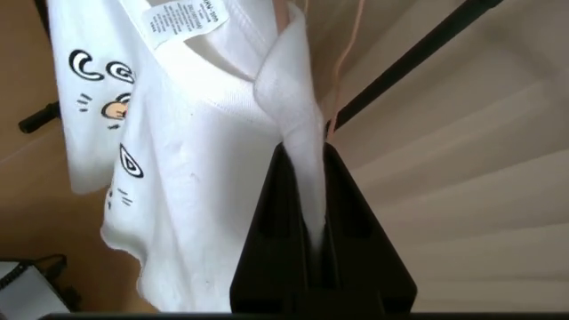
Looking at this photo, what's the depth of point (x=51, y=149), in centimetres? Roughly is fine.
roughly 104 cm
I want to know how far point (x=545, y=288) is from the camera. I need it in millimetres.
roughly 632 mm
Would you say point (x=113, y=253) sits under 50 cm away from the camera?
no
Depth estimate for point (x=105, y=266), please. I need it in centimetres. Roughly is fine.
roughly 100 cm
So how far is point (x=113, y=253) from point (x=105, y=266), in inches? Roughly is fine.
roughly 2 in
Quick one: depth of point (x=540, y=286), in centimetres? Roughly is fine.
roughly 64 cm
